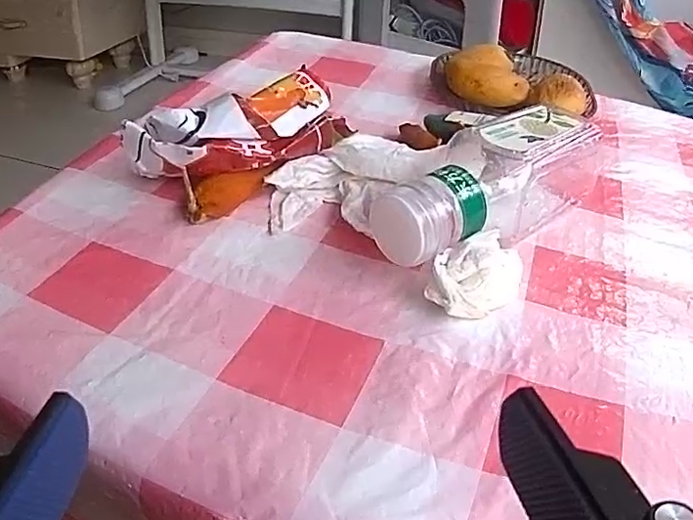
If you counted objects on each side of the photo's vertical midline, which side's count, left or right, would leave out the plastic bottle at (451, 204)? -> left
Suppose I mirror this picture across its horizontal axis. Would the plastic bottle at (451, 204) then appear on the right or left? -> right
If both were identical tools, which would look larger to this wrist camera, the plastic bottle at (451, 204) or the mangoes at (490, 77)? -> the plastic bottle
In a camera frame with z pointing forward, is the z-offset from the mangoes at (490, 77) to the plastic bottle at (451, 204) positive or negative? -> negative
